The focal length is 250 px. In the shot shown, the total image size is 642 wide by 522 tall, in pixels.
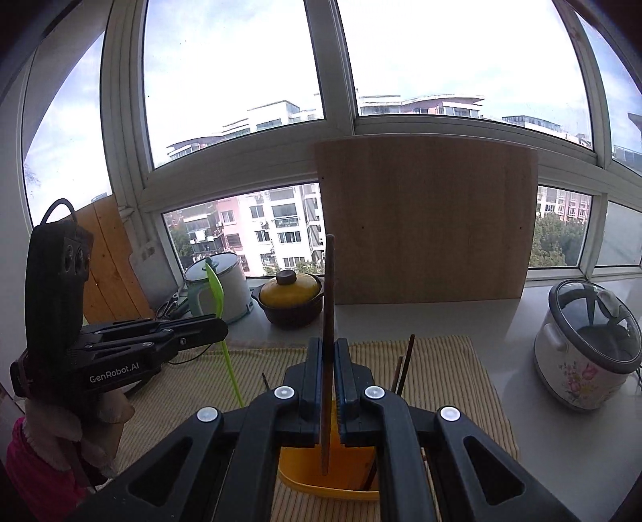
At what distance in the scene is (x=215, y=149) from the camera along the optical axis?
0.548m

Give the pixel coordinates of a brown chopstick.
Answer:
(329, 289)

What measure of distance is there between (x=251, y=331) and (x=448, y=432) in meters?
0.597

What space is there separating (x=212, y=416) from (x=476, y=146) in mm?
611

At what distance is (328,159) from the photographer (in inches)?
19.65

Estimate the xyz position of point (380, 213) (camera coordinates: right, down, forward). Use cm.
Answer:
(13.1, -14.7, 53.2)

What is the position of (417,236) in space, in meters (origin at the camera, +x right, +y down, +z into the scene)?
(0.220, -0.098, 0.537)

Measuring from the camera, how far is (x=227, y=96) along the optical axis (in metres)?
0.493

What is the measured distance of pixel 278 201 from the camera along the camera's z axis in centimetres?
66.4

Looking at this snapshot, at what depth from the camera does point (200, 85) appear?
0.476 metres

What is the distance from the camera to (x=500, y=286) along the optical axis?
1.779 ft

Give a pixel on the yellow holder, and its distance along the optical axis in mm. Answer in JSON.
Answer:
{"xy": [317, 478], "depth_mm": 272}

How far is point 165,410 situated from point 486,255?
82.3 centimetres

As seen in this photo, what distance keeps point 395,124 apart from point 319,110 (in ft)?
0.609

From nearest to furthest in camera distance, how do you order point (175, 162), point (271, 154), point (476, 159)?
point (476, 159), point (271, 154), point (175, 162)

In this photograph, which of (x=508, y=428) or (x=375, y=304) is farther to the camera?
(x=375, y=304)

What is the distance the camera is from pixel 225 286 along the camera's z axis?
59.6 centimetres

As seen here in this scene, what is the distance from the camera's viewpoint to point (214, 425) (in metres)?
0.061

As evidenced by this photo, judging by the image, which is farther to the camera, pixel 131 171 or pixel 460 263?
pixel 131 171
